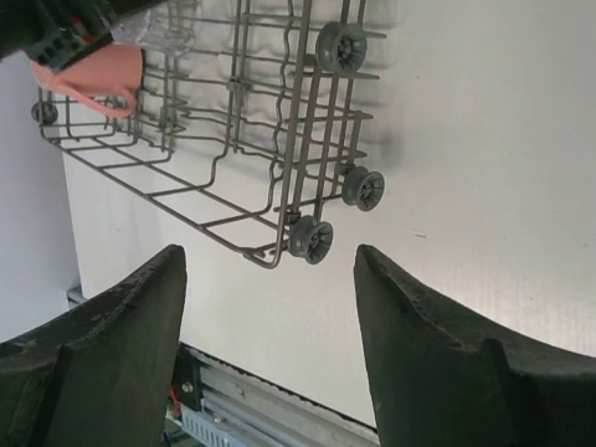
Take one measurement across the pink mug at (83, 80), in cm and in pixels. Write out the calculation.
True span ≈ 11.1 cm
Opposite edges: (37, 80), (140, 80)
Apparent span = 140 − 37 = 103 px
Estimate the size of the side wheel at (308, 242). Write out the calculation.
True span ≈ 2.5 cm
Opposite edges: (301, 257), (319, 222)
Apparent span = √((319 − 301)² + (257 − 222)²) = 39 px
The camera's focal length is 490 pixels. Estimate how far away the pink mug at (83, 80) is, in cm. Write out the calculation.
Depth = focal length × true span ÷ apparent span = 490 × 11.1 ÷ 103 = 52.8 cm
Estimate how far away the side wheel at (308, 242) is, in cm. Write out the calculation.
Depth = focal length × true span ÷ apparent span = 490 × 2.5 ÷ 39 = 31.4 cm
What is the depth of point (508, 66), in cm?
29.8
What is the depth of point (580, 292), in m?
0.289
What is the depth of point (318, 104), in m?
0.393
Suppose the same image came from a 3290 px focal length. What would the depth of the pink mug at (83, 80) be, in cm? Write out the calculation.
Depth = focal length × true span ÷ apparent span = 3290 × 11.1 ÷ 103 = 354.6 cm
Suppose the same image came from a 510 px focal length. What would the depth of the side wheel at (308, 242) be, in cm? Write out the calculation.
Depth = focal length × true span ÷ apparent span = 510 × 2.5 ÷ 39 = 32.7 cm
